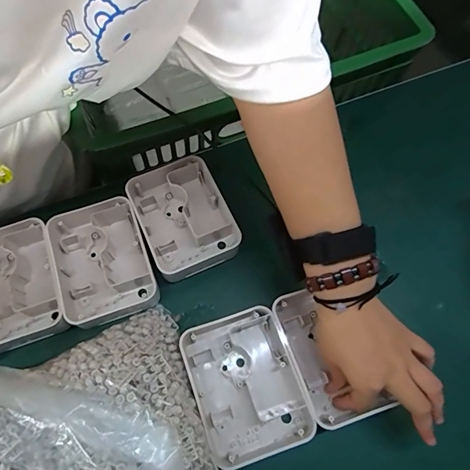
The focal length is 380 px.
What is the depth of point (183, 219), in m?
0.431
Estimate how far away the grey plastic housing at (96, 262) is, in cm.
43.4
